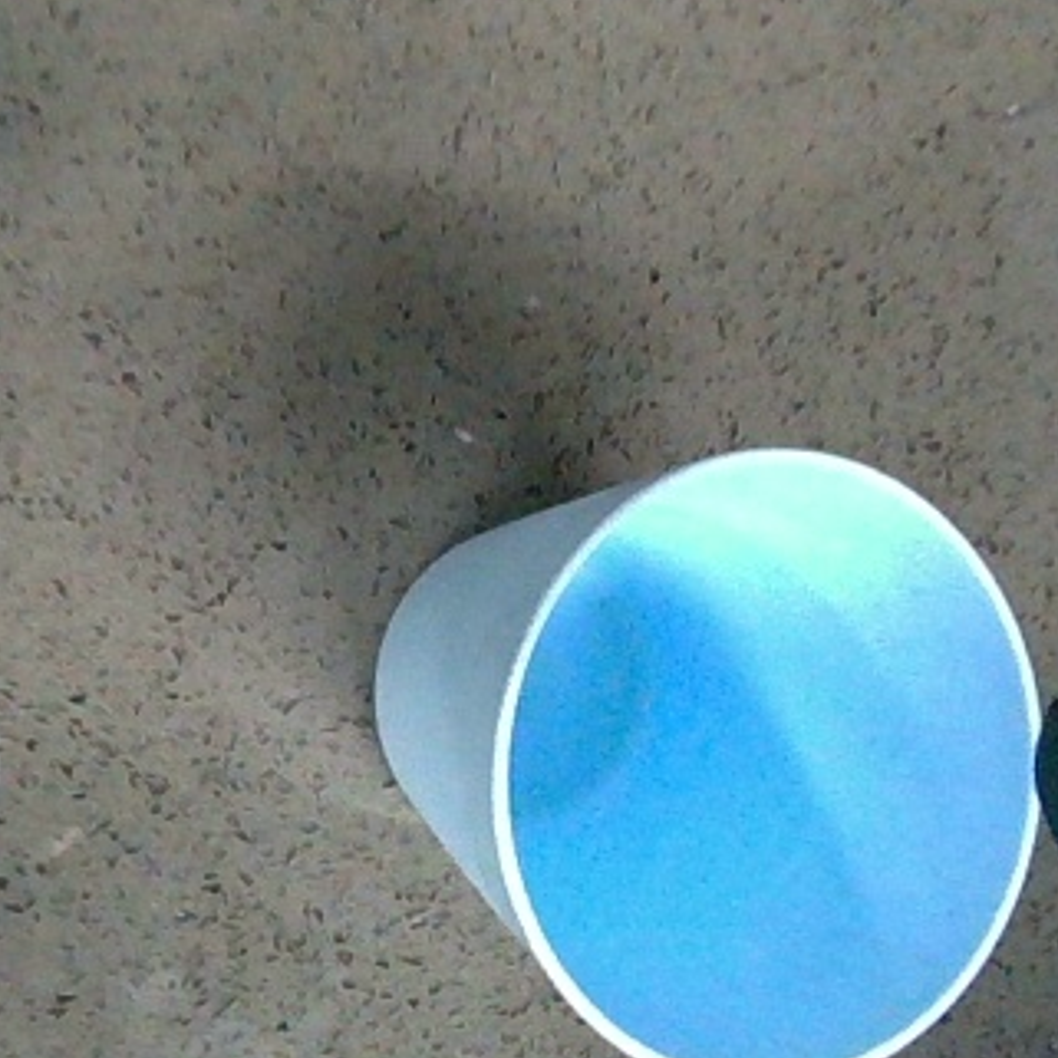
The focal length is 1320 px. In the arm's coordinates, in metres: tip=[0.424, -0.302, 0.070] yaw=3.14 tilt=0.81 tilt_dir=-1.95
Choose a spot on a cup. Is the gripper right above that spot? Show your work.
Cup: pixel (706, 713)
Going straight down, the gripper lands at: (150, 721)
Gap right in the image ~ 0.086 m
Gap up in the image ~ 0.003 m
Image right, in the arm's axes = (cos(yaw), sin(yaw)) = (cos(3.14), sin(3.14)) = (-1.000, 0.002)
Image up, in the arm's axes = (-sin(yaw), cos(yaw)) = (-0.002, -1.000)
Move = gap right * image right + gap up * image up = 0.086 * (-1.000, 0.002) + 0.003 * (-0.002, -1.000) = (-0.086, -0.003) m
New position = tip + move = (0.424, -0.302) + (-0.086, -0.003) = (0.338, -0.305) m
Distance to move = sqrt((-0.086)**2 + (-0.003)**2) = 0.086 m
Lined up (within 0.02 m)? 0.086 >= 0.02, so no
